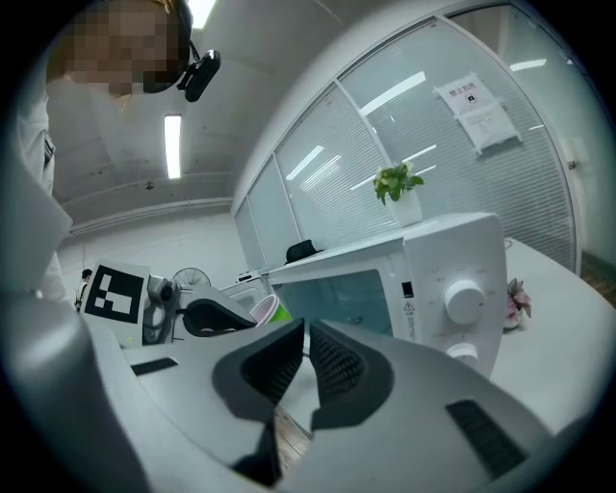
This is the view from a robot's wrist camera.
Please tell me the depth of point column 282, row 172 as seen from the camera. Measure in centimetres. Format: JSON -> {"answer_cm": 158.6}
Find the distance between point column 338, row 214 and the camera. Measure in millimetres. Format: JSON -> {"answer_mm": 1199}
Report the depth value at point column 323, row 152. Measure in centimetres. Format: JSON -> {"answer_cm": 115.3}
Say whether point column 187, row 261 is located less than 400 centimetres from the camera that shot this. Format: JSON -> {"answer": true}
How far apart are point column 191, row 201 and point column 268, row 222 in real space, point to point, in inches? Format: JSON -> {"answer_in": 77.8}
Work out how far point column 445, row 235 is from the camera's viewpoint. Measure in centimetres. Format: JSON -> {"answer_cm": 10.1}
